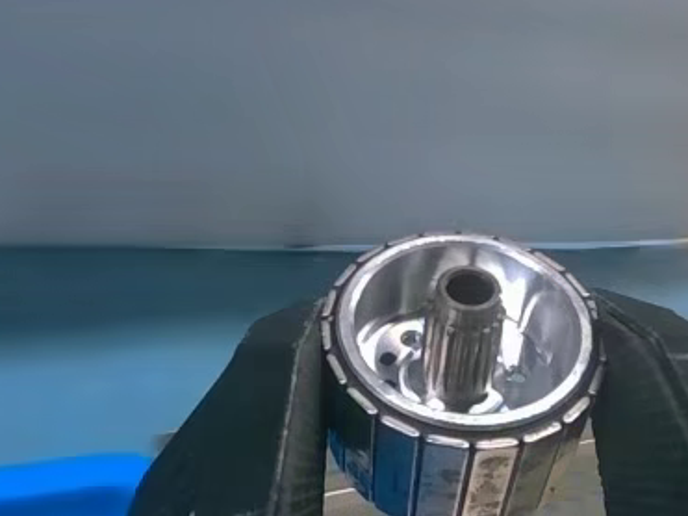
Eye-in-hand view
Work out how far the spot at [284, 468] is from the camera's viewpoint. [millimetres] 66mm
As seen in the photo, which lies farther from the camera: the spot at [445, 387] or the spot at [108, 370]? the spot at [108, 370]
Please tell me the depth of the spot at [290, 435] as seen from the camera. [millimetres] 70mm
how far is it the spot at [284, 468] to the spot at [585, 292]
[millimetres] 48mm
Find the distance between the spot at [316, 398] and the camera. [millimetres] 84mm
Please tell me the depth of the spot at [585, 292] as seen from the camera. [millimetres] 93mm
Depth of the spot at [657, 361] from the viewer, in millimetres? 76mm
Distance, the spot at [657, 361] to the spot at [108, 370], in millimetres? 322mm
